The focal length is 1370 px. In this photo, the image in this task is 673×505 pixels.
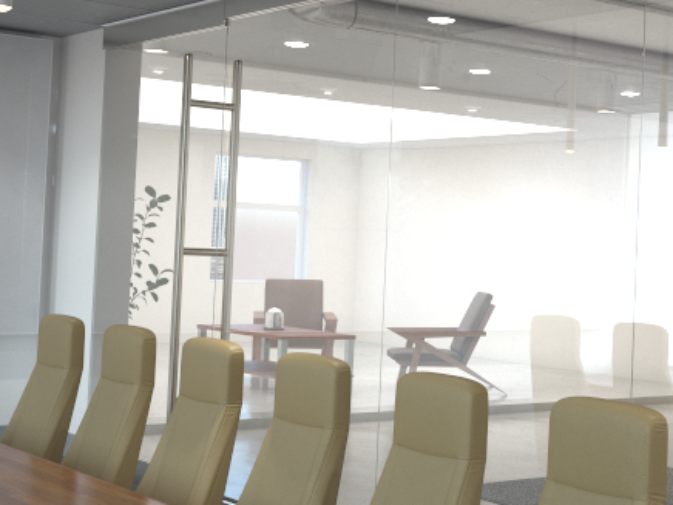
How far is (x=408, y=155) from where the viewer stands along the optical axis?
7.75 metres

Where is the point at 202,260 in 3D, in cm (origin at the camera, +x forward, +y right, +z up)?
(974, -92, -5)

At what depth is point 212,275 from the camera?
379 inches

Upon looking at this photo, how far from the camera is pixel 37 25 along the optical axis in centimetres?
1146

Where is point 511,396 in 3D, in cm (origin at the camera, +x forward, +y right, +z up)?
(694, 89, -73)

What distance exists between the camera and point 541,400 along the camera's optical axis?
6752mm

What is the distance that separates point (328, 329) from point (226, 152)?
1.77 meters

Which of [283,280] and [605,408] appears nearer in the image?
[605,408]

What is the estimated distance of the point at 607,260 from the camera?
6.39 metres

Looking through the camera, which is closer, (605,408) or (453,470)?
(605,408)

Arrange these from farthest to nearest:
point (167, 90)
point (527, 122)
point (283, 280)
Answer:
point (167, 90) → point (283, 280) → point (527, 122)

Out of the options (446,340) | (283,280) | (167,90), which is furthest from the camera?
(167,90)

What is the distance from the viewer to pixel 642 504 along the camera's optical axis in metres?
3.77

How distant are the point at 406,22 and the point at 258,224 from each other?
1956 mm

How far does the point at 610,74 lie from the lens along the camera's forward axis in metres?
6.40

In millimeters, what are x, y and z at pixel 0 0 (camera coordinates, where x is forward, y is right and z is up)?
(5071, -1196, 907)

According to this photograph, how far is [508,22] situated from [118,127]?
4.71 m

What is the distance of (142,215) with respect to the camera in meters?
10.6

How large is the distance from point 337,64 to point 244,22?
123 cm

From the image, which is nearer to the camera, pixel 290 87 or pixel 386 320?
pixel 386 320

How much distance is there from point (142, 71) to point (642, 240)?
17.9 ft

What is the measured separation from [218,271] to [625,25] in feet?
13.3

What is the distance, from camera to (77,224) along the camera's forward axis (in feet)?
38.1
